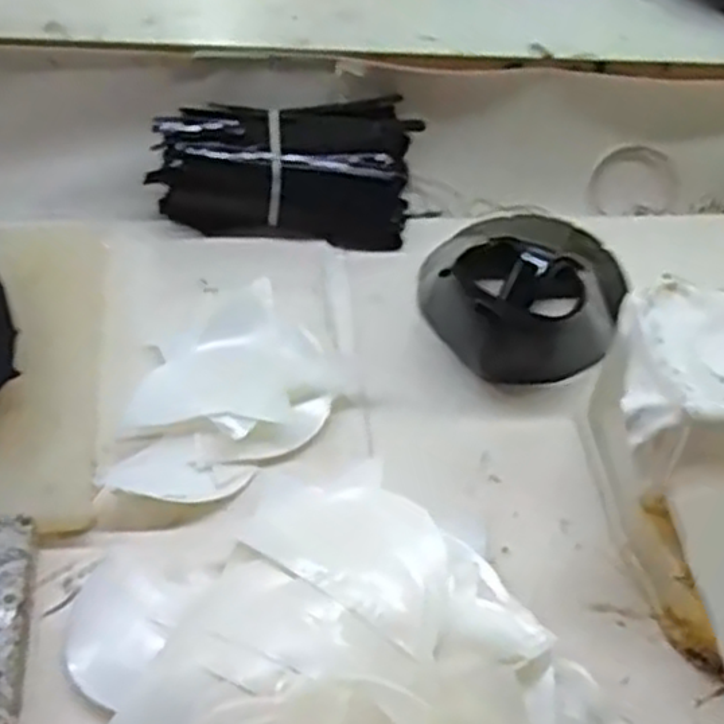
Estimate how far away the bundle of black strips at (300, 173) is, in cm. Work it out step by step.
Edge pixels: (155, 148), (408, 173)
True size ≈ 22.1 cm
Apparent size = √((408 − 155)² + (173 − 148)²) = 254 px
Focal length ≈ 930 px
Depth = focal length × true size ÷ apparent size = 930 × 22.1 ÷ 254 = 80.9 cm
